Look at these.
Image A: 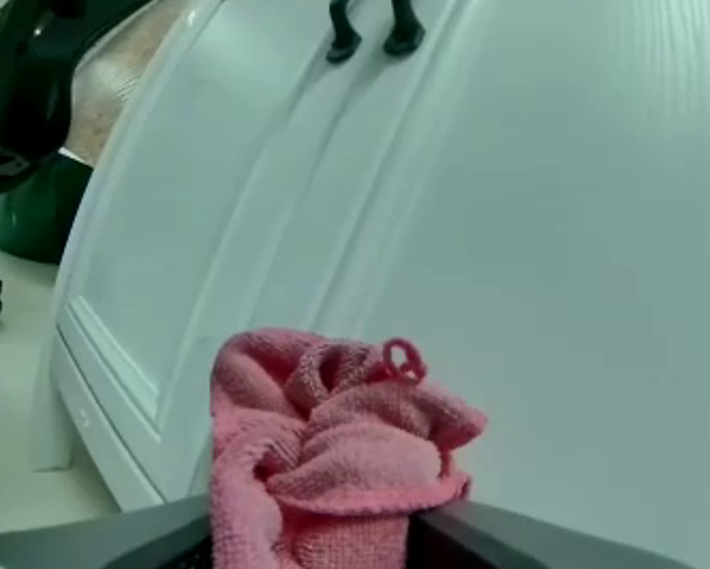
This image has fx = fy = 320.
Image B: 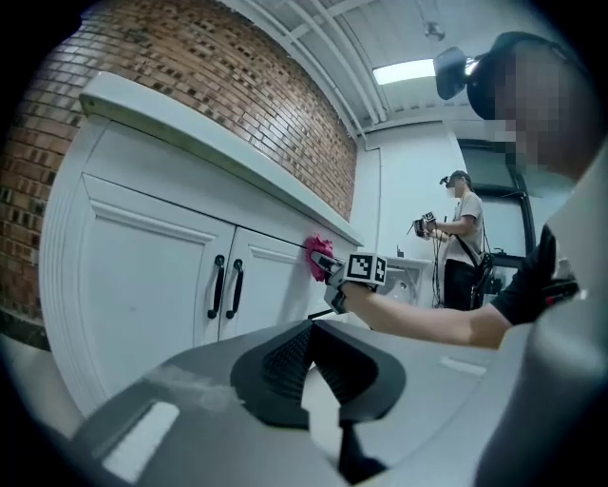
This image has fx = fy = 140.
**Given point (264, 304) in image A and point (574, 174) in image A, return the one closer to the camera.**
point (574, 174) in image A

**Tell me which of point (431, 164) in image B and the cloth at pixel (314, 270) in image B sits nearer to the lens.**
cloth at pixel (314, 270) in image B

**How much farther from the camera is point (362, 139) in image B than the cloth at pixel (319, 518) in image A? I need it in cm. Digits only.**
186.4

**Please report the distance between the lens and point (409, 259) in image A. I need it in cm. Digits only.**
11.2

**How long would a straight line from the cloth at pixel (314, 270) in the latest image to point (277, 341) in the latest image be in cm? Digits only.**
33.0

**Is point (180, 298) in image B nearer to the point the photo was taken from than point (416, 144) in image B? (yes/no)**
yes

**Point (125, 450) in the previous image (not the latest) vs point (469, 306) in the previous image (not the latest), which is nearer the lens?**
point (469, 306) in the previous image (not the latest)

